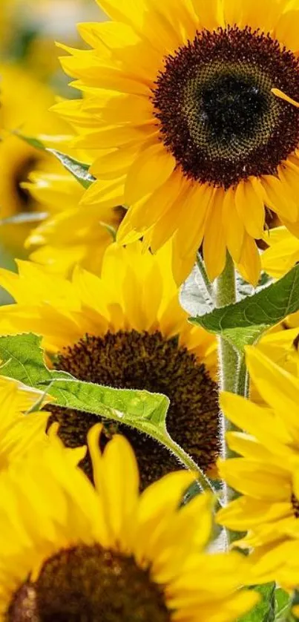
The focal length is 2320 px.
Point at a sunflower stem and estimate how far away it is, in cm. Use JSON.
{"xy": [227, 369], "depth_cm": 170.1}
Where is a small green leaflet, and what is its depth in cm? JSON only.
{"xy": [64, 159], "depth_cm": 179.8}
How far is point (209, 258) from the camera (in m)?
1.701
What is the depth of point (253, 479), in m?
1.445
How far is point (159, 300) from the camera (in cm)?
194.7
